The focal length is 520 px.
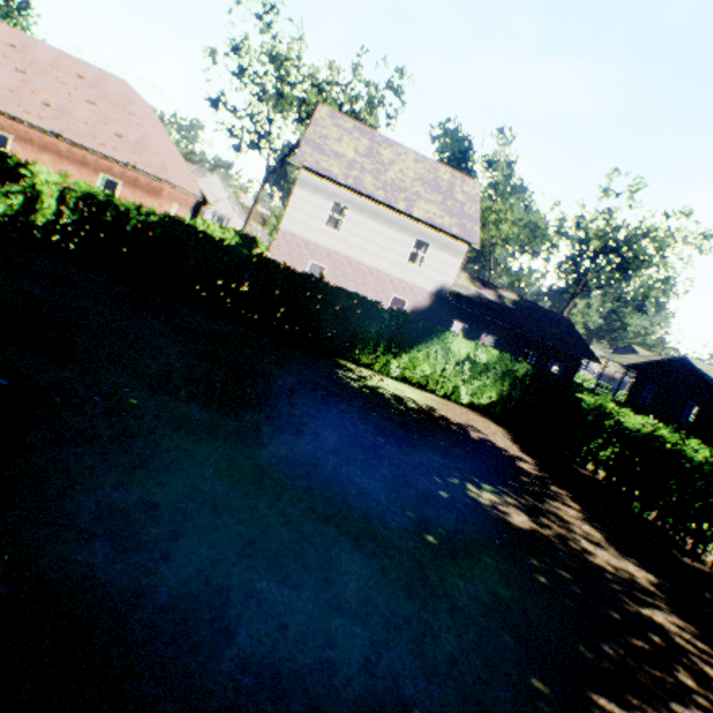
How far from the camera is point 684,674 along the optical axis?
224 inches

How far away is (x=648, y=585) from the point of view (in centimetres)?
802

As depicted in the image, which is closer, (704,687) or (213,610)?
(213,610)

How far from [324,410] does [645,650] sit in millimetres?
6986

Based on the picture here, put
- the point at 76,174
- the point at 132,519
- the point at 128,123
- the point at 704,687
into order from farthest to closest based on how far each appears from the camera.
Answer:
the point at 128,123
the point at 76,174
the point at 704,687
the point at 132,519

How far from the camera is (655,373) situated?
41698 mm

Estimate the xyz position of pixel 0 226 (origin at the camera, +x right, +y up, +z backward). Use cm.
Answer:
(-990, 361, -1574)

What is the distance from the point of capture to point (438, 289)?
100.0 feet

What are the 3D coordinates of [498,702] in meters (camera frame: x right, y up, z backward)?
(1.22, -2.97, -4.20)

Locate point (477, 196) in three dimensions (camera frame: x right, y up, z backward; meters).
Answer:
(7.89, 10.19, -33.36)

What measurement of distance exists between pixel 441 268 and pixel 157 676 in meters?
28.5

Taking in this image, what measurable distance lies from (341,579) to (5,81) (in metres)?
32.4

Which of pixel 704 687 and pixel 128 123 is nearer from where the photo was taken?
pixel 704 687

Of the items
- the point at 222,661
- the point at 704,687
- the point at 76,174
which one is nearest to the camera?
the point at 222,661

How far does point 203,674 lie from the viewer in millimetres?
3527

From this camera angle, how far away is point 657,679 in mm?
5378

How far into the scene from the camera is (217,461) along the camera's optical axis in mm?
6812

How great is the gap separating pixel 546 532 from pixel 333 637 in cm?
571

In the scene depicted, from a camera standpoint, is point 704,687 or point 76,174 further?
point 76,174

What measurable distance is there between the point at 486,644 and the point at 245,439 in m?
4.42

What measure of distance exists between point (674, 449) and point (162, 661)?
11579mm

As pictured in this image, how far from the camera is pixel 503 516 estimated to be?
8.70 meters

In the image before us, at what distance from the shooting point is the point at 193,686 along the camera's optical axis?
11.2ft
